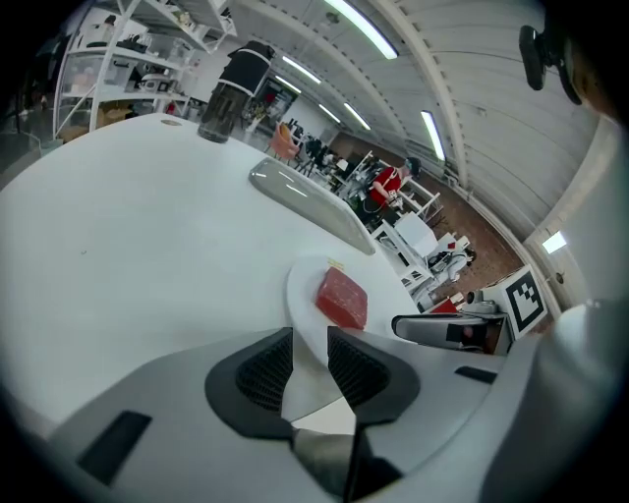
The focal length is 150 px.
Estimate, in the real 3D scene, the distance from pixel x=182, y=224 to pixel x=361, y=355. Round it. Around 7 inches.
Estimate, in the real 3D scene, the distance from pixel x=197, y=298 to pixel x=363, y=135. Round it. Around 265 inches.
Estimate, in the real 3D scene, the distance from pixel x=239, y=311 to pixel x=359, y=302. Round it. Around 5 inches.
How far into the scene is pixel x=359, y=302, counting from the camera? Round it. Approximately 7 inches.
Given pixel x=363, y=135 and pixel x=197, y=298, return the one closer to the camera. The closer one is pixel x=197, y=298.
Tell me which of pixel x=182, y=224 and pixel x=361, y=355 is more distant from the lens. Pixel x=182, y=224 is further away.
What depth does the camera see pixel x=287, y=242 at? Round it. Approximately 8 inches.
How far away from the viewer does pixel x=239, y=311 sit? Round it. Roughly 4 inches from the viewpoint.
